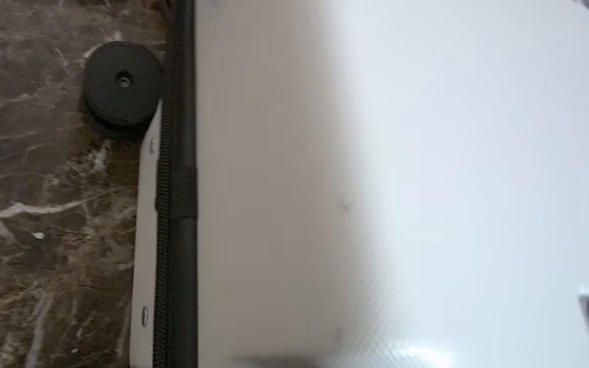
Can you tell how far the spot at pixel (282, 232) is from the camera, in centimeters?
It's 10.9 cm away.
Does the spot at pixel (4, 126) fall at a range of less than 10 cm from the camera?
no
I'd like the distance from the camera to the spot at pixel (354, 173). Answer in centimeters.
Somewhere near 10.2 cm.
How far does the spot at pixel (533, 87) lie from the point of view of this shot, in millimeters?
The camera is 154 mm from the spot at pixel (533, 87).
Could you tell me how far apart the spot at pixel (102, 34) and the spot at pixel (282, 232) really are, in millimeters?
I'd say 289 mm.
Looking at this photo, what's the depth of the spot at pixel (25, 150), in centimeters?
Approximately 24.1 cm.
